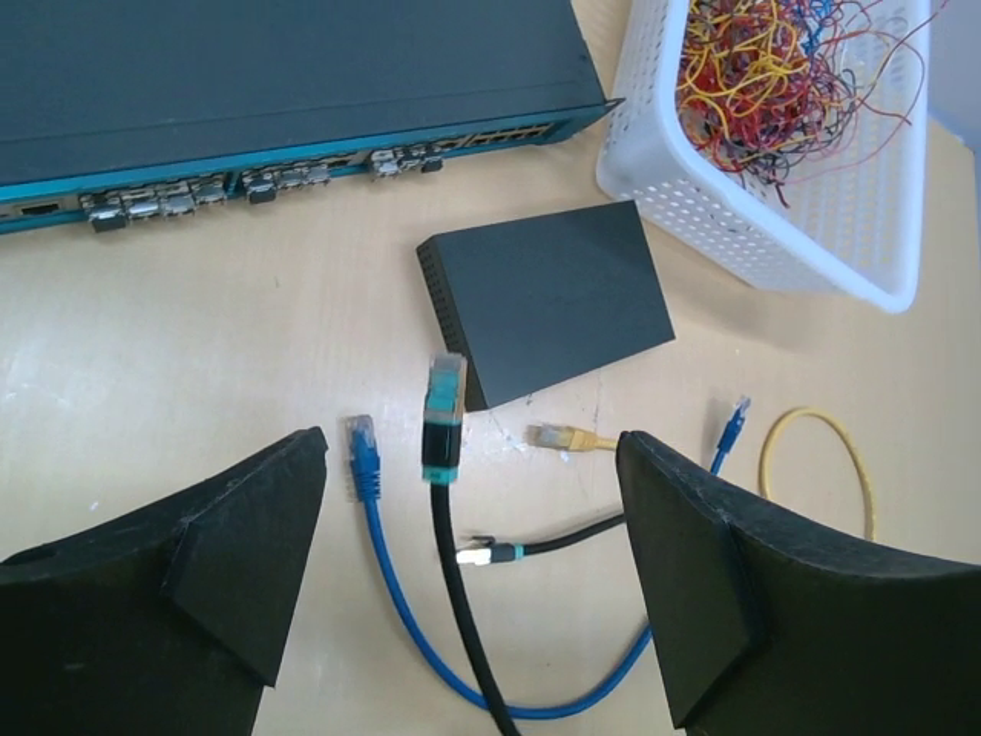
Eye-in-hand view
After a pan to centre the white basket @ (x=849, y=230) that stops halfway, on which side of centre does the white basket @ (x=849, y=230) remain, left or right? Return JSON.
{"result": "right"}
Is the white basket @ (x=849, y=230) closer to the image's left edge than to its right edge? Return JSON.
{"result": "no"}
